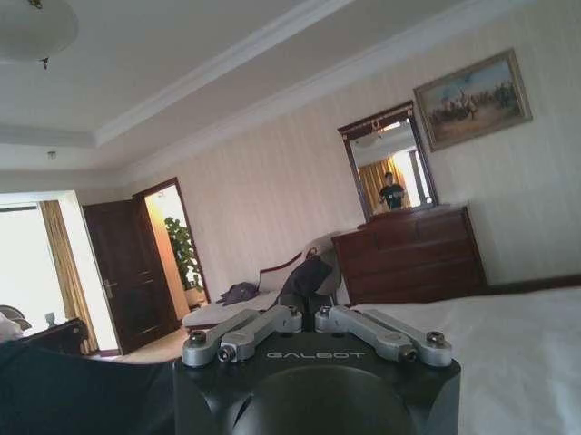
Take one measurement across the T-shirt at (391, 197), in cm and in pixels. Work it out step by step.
Real span: about 22.8 cm
Opposite edges: (391, 185), (391, 208)
Apparent span = 208 - 185 = 23 px
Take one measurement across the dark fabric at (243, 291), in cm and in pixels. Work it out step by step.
Real span: about 46.0 cm
Opposite edges: (220, 297), (257, 288)
Apparent span = sqrt((257 - 220)^2 + (297 - 288)^2) = 38 px
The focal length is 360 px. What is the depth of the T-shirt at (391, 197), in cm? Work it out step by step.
Distance = focal length * real span / apparent span = 360 * 22.8 / 23 = 356.9 cm
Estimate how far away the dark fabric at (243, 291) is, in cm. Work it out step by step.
Distance = focal length * real span / apparent span = 360 * 46.0 / 38 = 435.8 cm
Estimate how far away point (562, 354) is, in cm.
88.0
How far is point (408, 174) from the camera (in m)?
3.328
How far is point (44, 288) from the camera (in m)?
4.630
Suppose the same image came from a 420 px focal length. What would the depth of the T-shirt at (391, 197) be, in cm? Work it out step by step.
Distance = focal length * real span / apparent span = 420 * 22.8 / 23 = 416.3 cm
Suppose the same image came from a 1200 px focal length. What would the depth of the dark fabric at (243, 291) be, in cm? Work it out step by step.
Distance = focal length * real span / apparent span = 1200 * 46.0 / 38 = 1452.6 cm
